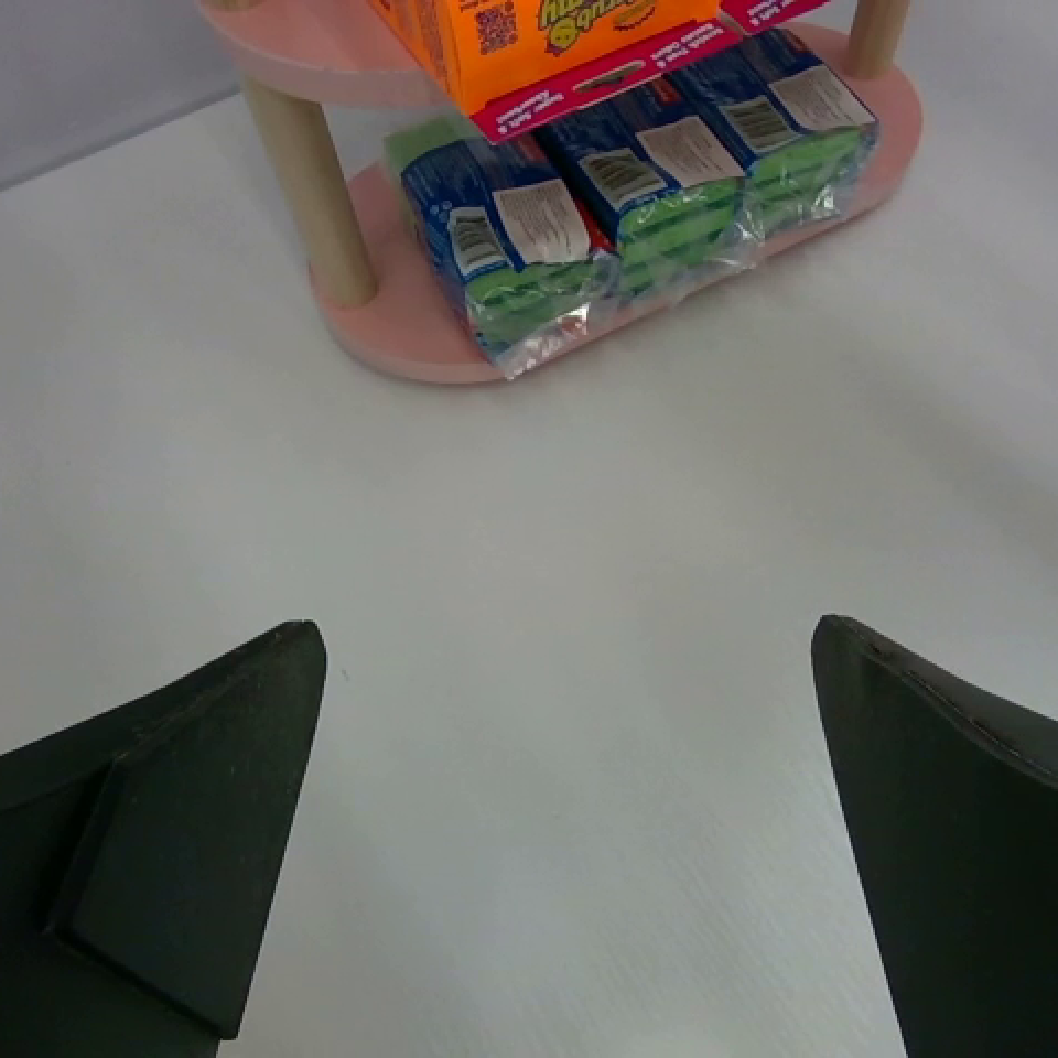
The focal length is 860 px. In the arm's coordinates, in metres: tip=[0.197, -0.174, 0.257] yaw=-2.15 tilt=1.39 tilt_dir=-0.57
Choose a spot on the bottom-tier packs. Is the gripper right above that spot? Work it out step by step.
Bottom-tier packs: at (616, 177)
Where the gripper would land: (587, 863)
Error right in the picture ≈ 0.018 m
Error up in the picture ≈ 0.294 m
Picture right, in the arm's axes = (cos(yaw), sin(yaw)) = (cos(-2.15), sin(-2.15)) = (-0.547, -0.837)
Picture up, in the arm's axes = (-sin(yaw), cos(yaw)) = (0.837, -0.547)
Move = error right × picture right + error up × picture up = 0.018 × (-0.547, -0.837) + 0.294 × (0.837, -0.547) = (0.236, -0.176) m
New position = tip + move = (0.197, -0.174) + (0.236, -0.176) = (0.433, -0.350) m
Length of the move = √(0.236² + (-0.176)²) = 0.294 m
Lined up (within 0.02 m)? 0.294 ≥ 0.02, so no
